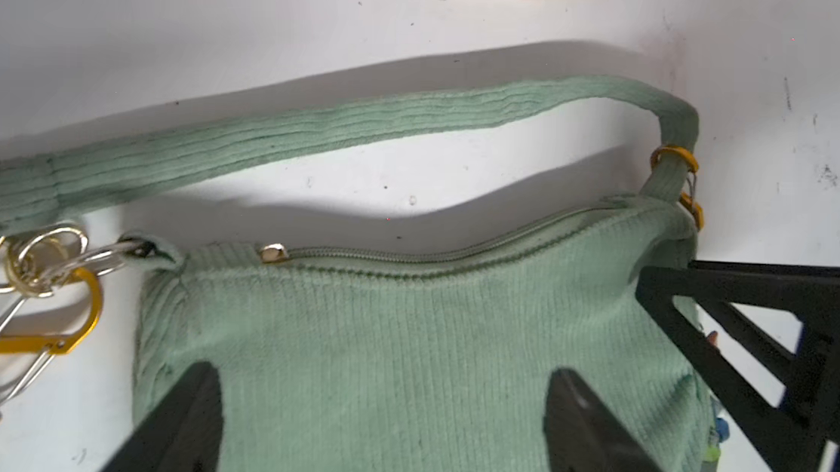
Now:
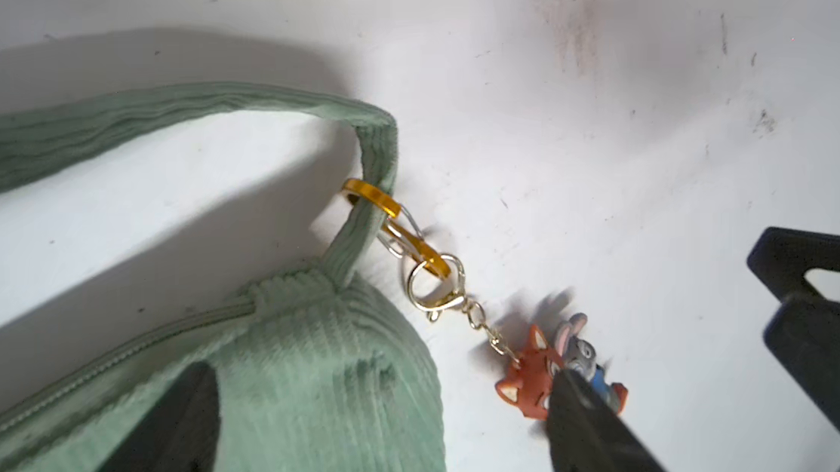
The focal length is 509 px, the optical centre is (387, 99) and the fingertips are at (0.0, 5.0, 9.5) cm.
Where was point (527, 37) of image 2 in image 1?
[636, 64]
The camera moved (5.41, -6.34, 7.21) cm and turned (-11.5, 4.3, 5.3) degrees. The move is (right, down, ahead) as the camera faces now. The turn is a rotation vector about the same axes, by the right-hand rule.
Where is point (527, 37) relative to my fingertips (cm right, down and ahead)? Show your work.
Match in image 1: (636, 64)
Lens distortion: small
With the camera's turn undone = (636, 64) rotated by (11.5, -4.3, -5.3) degrees = (590, -60)
Parallax in y = -60 - 37 = -97 px
Pixels from centre = -60 - 99 = -159 px
Depth = (focal length × move down - pixels from centre × move ahead) / parallax = (509 × (-6.34) - (-159) × 7.21) / (-97) = (-3227.06 - (-1146.39)) / (-97) = -2080.67 / (-97) = 21.5 cm
Right of the camera = (x - centre x) × depth / focal length = (527 - 387) × 21.5 / 509 = 5.9 cm
Down from the camera = (y - centre y) × depth / focal length = (37 - 99) × 21.5 / 509 = -2.6 cm
Offset = (right, down, depth) - fingertips = (5.9, -2.6, 21.5) - (0.0, 5.0, 9.5) = (5.9, -7.6, 12.0) cm
Would closing now pinch that exact spot? no
